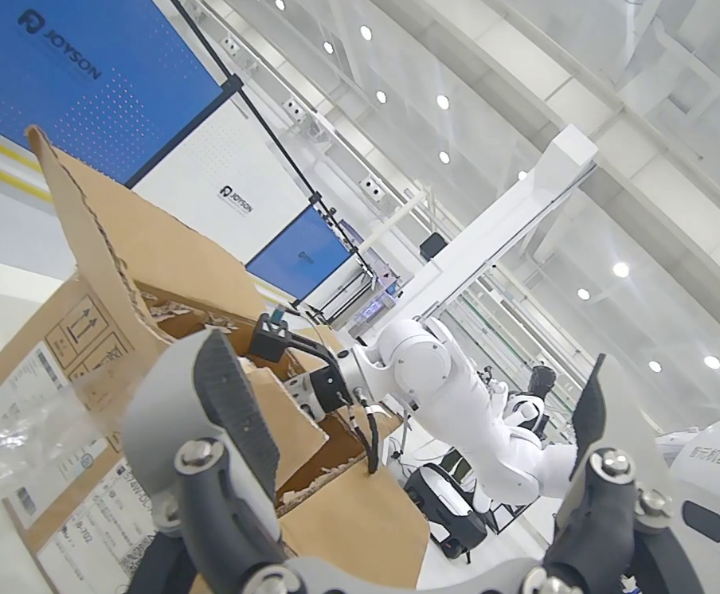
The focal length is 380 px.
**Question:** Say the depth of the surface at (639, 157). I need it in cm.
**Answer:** It's 427.7cm away.

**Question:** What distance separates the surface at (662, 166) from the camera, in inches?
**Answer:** It's 165.2in away.

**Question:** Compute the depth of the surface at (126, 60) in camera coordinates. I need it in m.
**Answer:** The depth is 2.057m.

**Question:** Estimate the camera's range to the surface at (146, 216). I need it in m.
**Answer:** 0.432m, roughly.

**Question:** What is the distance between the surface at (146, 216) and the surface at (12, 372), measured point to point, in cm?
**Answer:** It's about 19.2cm.

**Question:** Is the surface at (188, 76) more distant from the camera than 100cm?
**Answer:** Yes

